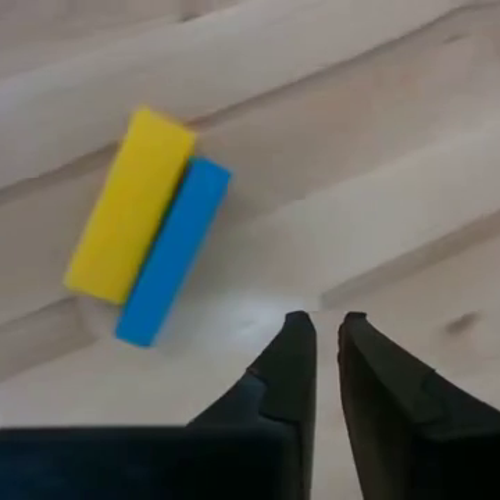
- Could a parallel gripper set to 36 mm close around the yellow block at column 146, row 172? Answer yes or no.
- Yes
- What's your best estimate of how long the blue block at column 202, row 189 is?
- 75 mm
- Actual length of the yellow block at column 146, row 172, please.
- 74 mm
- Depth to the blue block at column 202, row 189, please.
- 172 mm
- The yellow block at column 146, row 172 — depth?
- 173 mm
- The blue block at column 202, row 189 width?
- 16 mm
